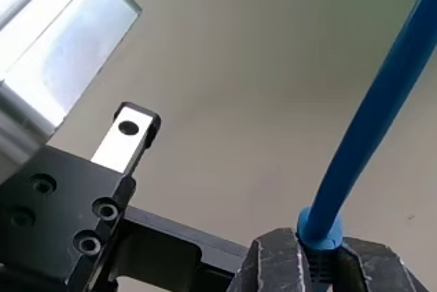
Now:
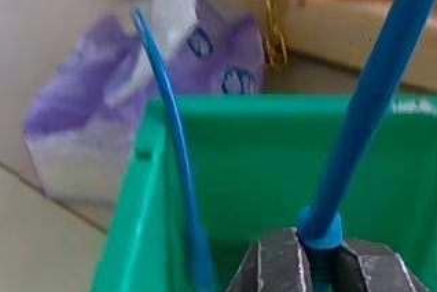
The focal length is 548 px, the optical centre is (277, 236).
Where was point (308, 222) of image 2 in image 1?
on the gripper
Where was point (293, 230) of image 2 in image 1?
on the gripper
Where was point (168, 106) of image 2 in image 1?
out of view
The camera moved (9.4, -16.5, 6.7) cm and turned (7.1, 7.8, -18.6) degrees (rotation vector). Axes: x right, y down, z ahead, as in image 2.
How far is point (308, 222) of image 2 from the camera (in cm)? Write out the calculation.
Same point in image 1: it moves with the camera, so can't triangulate
Depth ≈ 8.8 cm
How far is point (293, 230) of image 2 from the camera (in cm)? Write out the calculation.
Same point in image 1: it moves with the camera, so can't triangulate
Depth ≈ 9.2 cm
